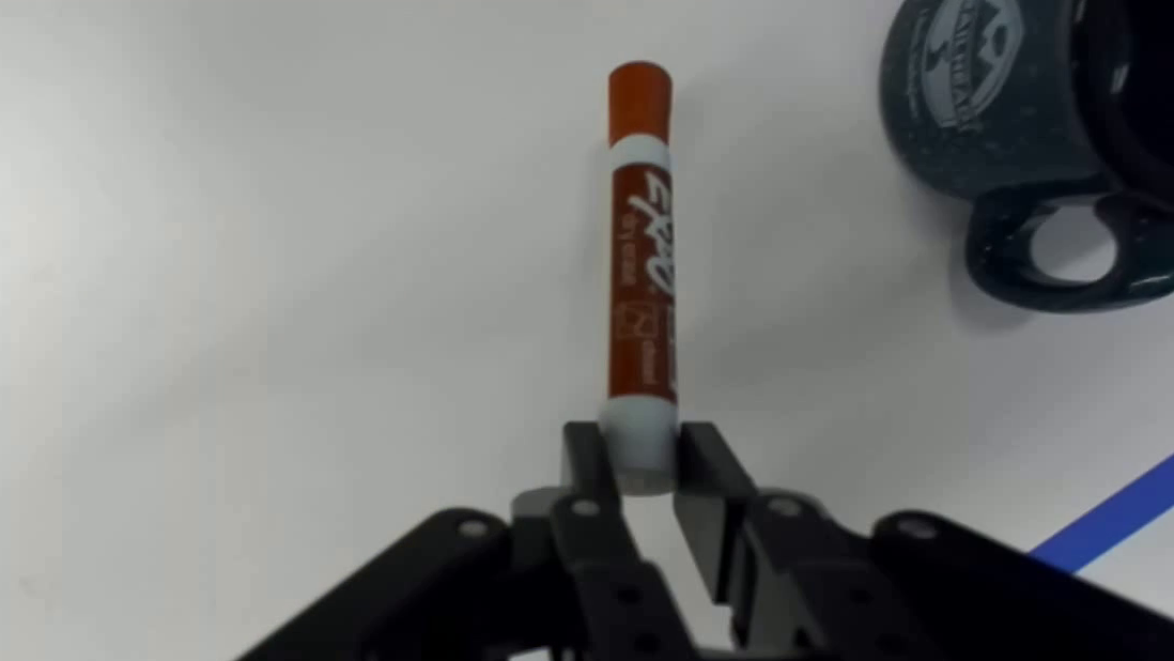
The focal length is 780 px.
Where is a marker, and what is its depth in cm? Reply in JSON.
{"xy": [639, 408], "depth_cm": 16.8}
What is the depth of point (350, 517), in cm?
29.4
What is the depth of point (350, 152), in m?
0.266
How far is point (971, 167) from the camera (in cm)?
26.0
